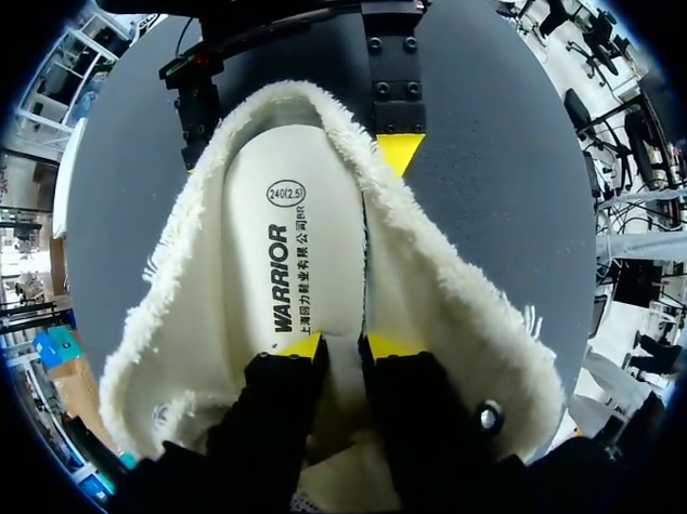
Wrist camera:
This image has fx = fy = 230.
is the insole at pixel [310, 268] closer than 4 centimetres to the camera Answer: Nope.
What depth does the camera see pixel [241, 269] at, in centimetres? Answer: 9.7 centimetres.
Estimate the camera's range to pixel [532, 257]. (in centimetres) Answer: 11.0 centimetres.
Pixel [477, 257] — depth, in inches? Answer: 4.5 inches.
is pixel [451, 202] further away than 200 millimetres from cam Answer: Nope.
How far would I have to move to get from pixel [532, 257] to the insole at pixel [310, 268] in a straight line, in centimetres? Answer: 13.6 centimetres.
